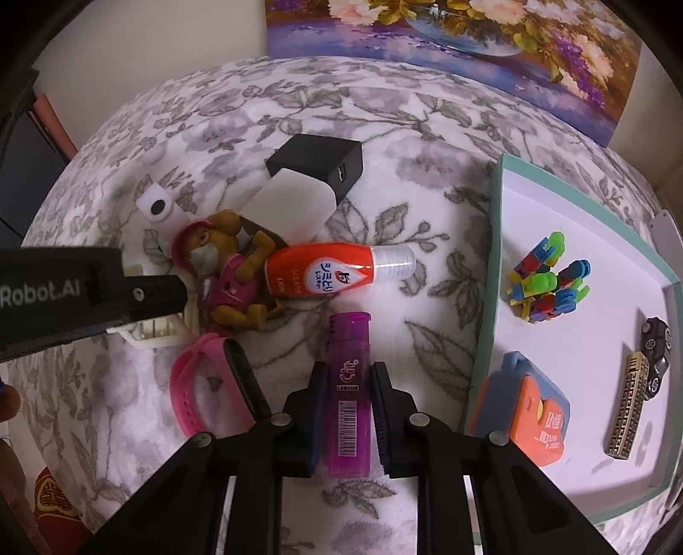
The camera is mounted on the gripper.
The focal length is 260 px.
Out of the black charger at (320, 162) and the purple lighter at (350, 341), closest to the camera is the purple lighter.
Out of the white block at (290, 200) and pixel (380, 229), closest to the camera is the white block at (290, 200).
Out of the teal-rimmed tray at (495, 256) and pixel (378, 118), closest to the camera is the teal-rimmed tray at (495, 256).
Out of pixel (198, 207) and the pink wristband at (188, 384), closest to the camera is the pink wristband at (188, 384).
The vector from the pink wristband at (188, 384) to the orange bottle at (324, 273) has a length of 0.089 m.
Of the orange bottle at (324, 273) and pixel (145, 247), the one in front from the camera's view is the orange bottle at (324, 273).
